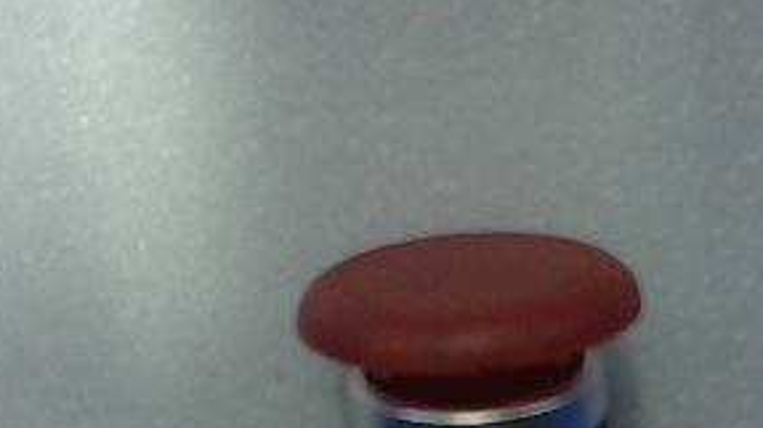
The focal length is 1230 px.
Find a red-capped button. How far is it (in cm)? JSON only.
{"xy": [479, 304], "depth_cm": 13.1}
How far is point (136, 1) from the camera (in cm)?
15.8
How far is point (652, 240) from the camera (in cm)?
16.2
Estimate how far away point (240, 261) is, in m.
0.161
